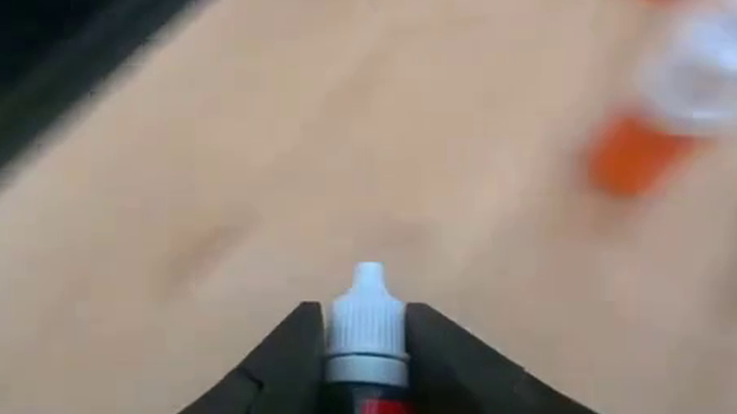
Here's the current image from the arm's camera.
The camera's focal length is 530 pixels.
The spot at pixel (x=187, y=375) from the white cap near (x=366, y=315), distance (inches)? 1.6
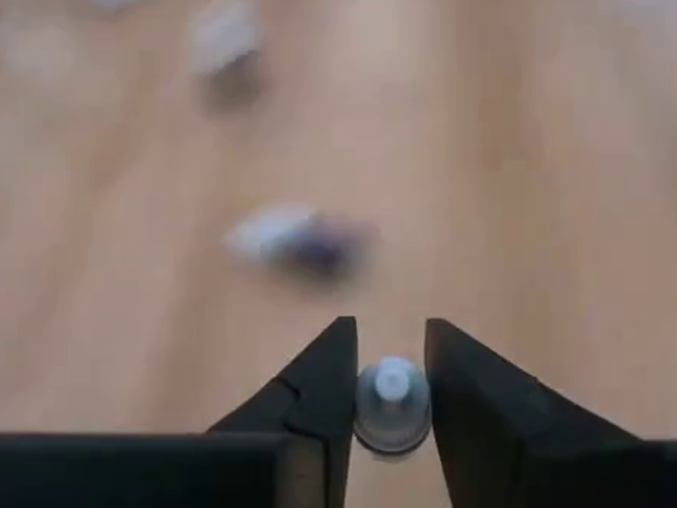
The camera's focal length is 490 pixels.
The spot at pixel (x=469, y=354) from the small white-capped bottle near (x=392, y=408), distance (inches)? 0.7
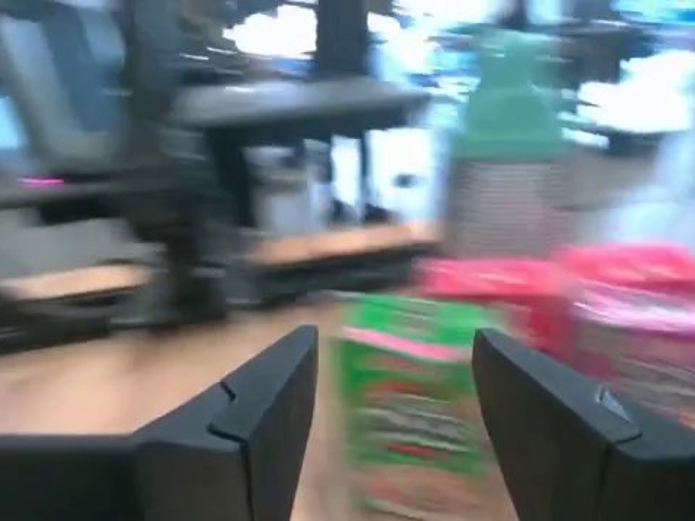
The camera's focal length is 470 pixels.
The spot at pixel (x=652, y=157) from the spot at pixel (x=368, y=497), distance (inches)? 153.6
